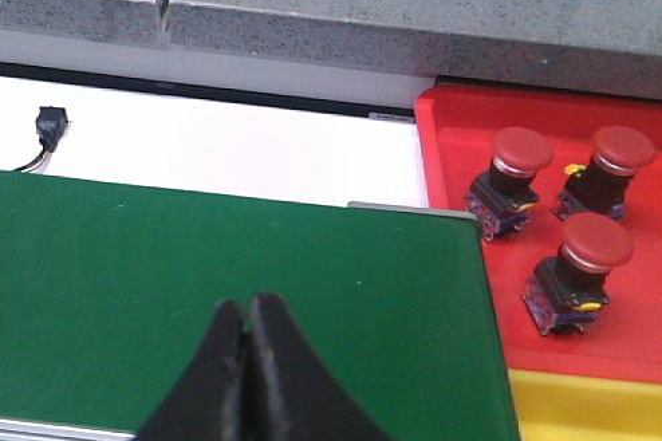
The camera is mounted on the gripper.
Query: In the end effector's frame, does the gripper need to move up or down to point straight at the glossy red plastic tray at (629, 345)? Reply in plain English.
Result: In the end effector's frame, pointing straight at the glossy red plastic tray at (629, 345) requires the gripper to move down.
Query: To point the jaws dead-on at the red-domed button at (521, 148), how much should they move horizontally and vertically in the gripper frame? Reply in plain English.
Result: The sideways and vertical offset from the gripper's axis to the red-domed button at (521, 148) is 6.8 inches to the right and 2.5 inches down.
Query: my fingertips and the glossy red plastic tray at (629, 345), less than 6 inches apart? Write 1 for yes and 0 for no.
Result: 0
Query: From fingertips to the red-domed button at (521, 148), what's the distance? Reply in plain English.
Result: The separation between the fingertips and the red-domed button at (521, 148) measures 14.0 inches.
